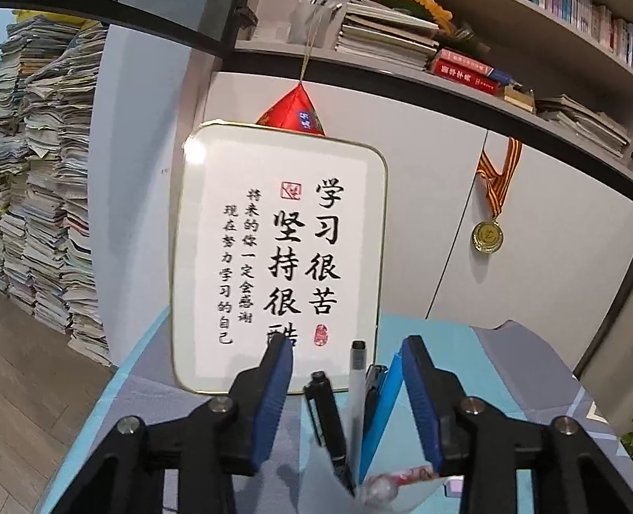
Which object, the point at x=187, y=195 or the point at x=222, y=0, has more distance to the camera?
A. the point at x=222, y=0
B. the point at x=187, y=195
A
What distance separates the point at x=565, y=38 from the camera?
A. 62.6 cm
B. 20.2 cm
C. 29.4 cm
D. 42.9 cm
D
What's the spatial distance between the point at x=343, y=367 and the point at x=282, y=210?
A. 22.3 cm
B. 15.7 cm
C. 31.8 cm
B
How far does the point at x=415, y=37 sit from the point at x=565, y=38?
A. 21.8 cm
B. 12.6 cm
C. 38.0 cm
C
